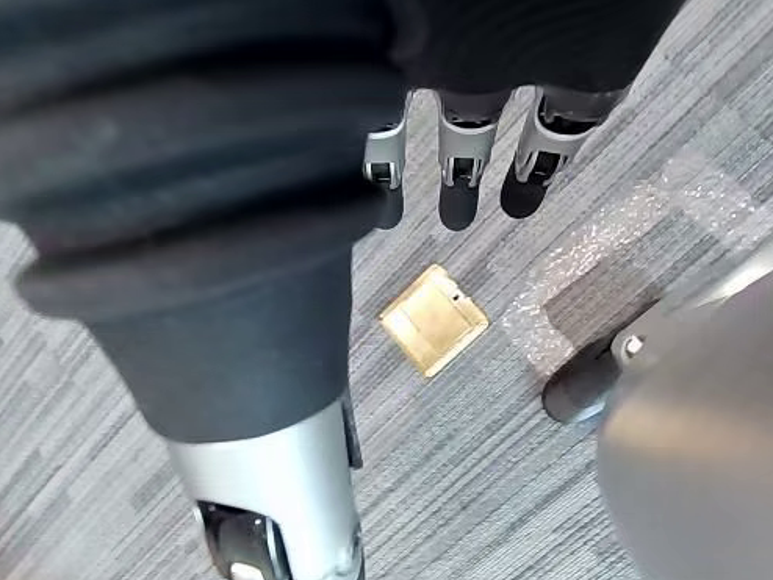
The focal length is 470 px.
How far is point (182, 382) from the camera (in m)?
0.054
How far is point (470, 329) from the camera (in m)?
0.600
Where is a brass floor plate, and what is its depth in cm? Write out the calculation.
Pixel: (434, 318)
Endpoints: (401, 349), (463, 293)
Size in the image = sqrt((463 - 401)^2 + (349 - 293)^2) = 84 px
Real size: about 11.0 cm
Distance = focal length * real size / size in the image = 470 * 11.0 / 84 = 61.5 cm
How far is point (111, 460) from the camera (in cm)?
77.2
